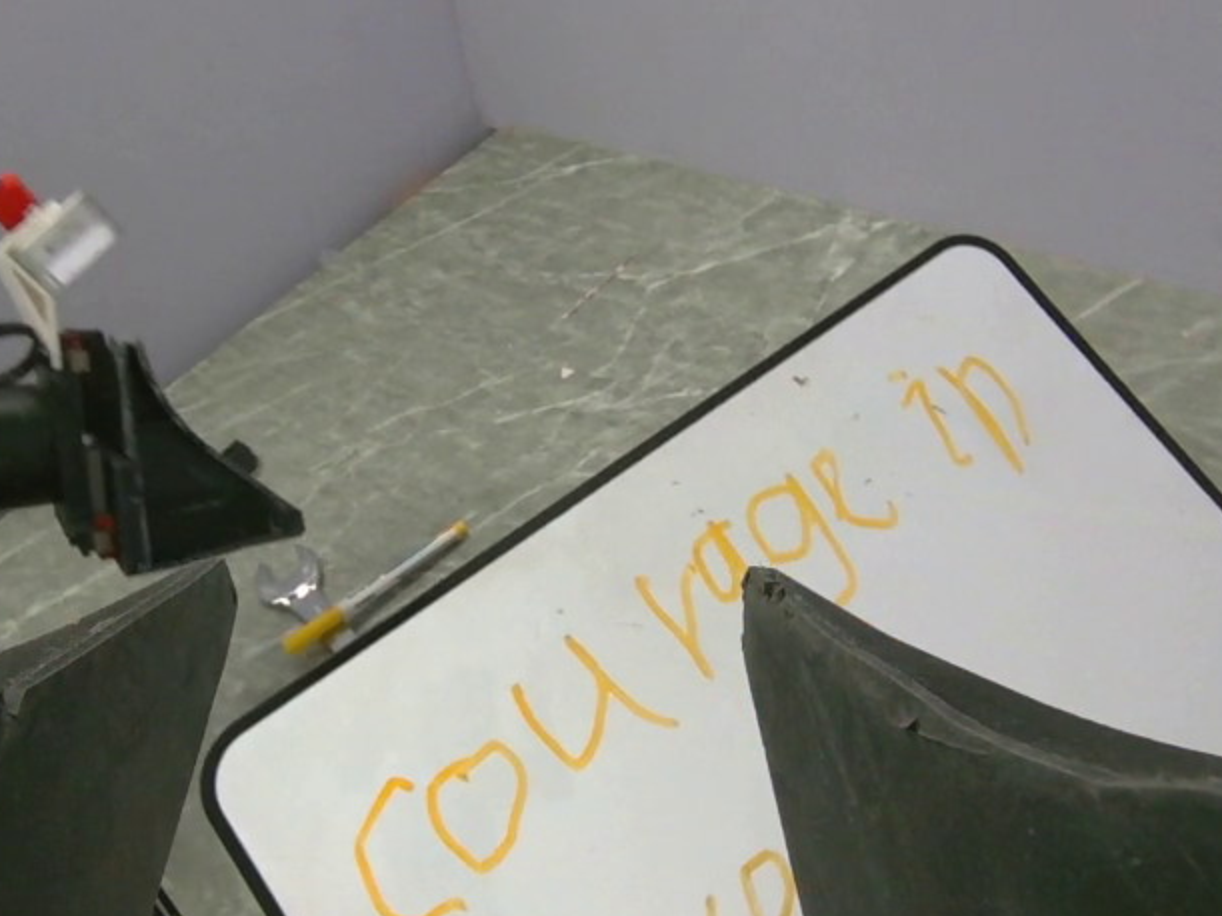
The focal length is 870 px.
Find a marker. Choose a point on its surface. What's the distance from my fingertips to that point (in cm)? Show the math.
Where the fingertips would meet: pixel (480, 583), depth ≈ 14.9 cm
Marker: pixel (341, 617), depth ≈ 56.8 cm
Ahead = object depth − fingertip depth = 56.8 − 14.9 = 41.9 cm
Right of the fingertips ≈ -10.7 cm
Down from the fingertips ≈ 7.5 cm
Total distance = √(ahead² + right² + down²) = √(41.9² + (-10.7)² + 7.5²) = 43.9 cm
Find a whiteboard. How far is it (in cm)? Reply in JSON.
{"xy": [447, 823], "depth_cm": 32.2}
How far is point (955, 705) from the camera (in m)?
0.087
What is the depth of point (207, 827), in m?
0.503
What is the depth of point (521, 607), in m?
0.344
